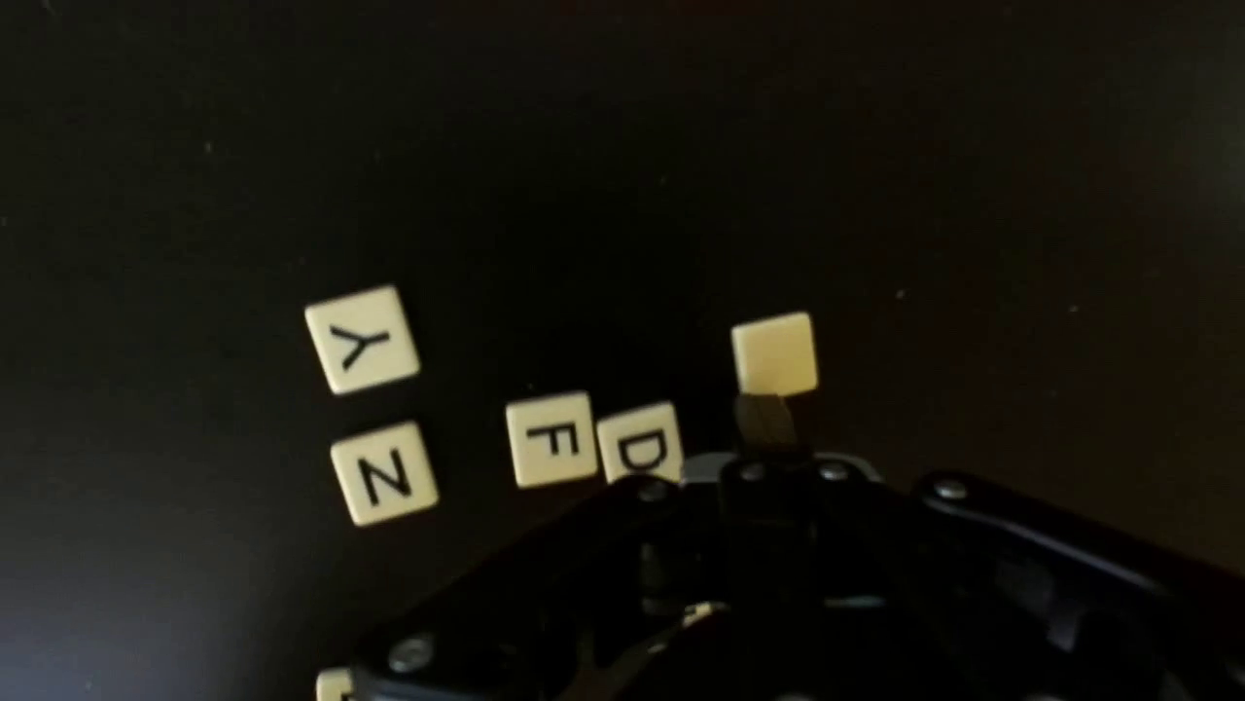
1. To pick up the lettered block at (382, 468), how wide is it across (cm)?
~1.9 centimetres
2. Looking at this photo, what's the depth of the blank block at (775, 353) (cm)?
~17.2 centimetres
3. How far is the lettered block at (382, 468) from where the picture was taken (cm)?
~15.9 centimetres
